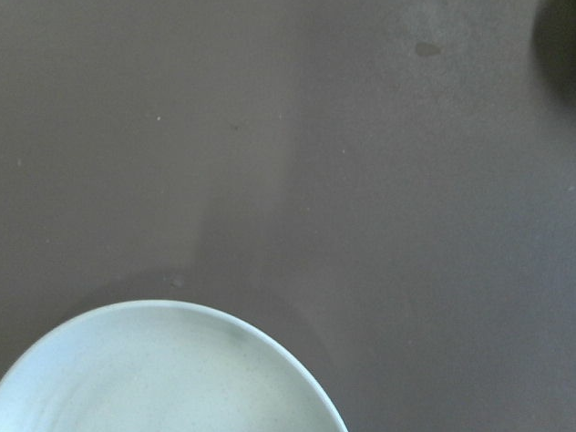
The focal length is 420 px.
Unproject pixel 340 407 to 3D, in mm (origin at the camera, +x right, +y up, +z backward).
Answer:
(28, -104, -229)

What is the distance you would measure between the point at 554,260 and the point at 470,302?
0.050 meters

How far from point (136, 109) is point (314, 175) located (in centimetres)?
12.4

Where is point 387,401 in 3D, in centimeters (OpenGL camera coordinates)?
(5.4, -10.0, -22.7)

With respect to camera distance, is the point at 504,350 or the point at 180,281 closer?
the point at 504,350

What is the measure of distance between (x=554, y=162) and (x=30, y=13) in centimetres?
35.2

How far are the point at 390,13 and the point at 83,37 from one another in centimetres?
20.3

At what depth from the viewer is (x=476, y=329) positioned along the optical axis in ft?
0.743

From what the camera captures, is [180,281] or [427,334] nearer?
[427,334]

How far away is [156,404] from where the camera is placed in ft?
0.764

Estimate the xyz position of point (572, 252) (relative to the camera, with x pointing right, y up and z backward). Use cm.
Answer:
(15.3, -2.0, -22.5)

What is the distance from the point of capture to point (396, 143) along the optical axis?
0.245 m

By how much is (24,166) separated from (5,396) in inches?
5.57

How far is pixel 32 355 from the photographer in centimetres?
21.8

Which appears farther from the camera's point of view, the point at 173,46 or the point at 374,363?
the point at 173,46

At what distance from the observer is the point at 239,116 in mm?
260

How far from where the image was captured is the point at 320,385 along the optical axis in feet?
0.757

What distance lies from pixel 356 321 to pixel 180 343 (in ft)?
0.321

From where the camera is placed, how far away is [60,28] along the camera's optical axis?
0.287 meters

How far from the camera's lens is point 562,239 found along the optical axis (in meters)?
0.227

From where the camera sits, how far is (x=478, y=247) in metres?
0.232
